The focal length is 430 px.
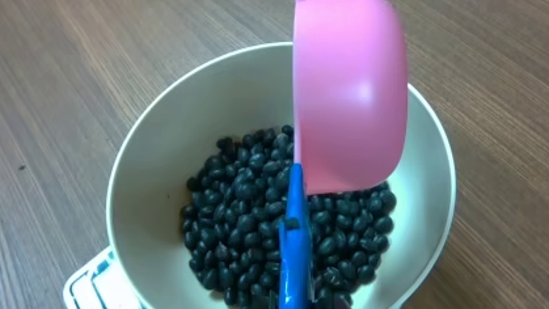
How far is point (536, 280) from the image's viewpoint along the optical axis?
0.821 feet

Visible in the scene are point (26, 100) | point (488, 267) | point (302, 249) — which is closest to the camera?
point (302, 249)

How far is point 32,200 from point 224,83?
0.665 ft

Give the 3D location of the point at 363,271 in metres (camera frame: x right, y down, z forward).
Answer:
(0.049, 0.064, 0.226)

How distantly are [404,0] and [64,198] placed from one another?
343 mm

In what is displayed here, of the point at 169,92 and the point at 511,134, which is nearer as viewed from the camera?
the point at 169,92

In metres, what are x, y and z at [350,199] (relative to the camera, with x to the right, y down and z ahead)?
(0.045, 0.026, 0.245)

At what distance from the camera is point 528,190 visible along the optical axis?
280 mm

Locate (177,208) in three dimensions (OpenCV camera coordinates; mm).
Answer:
(-58, 33, 260)

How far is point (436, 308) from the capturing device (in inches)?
9.95

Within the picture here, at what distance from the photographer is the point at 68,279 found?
0.291m

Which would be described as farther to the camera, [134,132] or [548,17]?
[548,17]

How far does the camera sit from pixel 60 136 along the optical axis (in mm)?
379

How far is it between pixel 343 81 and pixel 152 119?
145 millimetres

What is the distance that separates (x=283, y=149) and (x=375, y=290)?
98 millimetres

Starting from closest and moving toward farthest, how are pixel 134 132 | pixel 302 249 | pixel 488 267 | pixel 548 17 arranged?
1. pixel 302 249
2. pixel 134 132
3. pixel 488 267
4. pixel 548 17

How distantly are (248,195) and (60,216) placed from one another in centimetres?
17.9

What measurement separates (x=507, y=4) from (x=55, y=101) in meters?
0.420

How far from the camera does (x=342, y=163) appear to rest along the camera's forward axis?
13.1 centimetres

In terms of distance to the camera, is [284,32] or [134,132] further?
[284,32]

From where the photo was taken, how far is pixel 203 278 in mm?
237

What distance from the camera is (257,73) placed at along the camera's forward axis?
25.9 centimetres

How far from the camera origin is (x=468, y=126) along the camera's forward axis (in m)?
0.314
